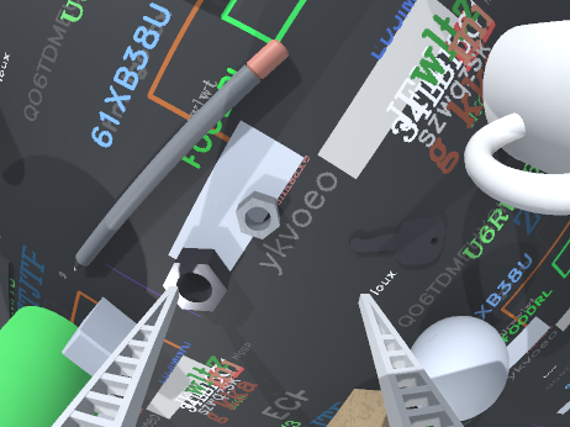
sideways and up-down fingertip shift to the nut at <253, 225> = Left by 0.7 centimeters, up by 2.5 centimeters
EE-frame delta to the ball = Right by 8.7 centimeters, down by 2.2 centimeters, back by 2.6 centimeters
the pen forward distance from tips along the tool axis = 1.3 centimeters
lateral correction for the block at <98, 336> = Left
the nut at <195, 291> fingertip range = 3.9 centimeters
move to the mug at <16, 377> in tool frame = Left by 13.2 centimeters, down by 4.4 centimeters, back by 3.5 centimeters
TCP approach distance the nut at <253, 225> = 1.6 centimeters
